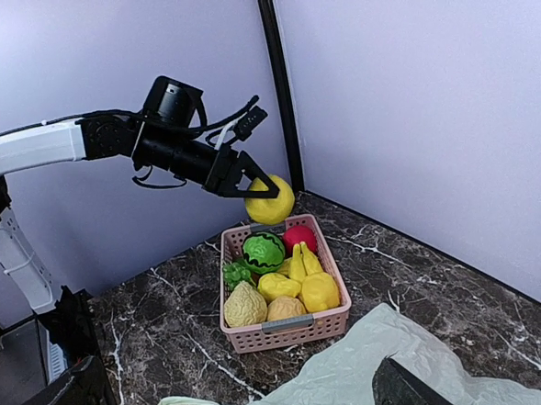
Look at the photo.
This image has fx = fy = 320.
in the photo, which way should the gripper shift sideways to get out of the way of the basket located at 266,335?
Left
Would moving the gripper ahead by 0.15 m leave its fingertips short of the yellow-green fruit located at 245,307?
Yes
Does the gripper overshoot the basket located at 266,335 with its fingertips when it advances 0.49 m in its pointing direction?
Yes
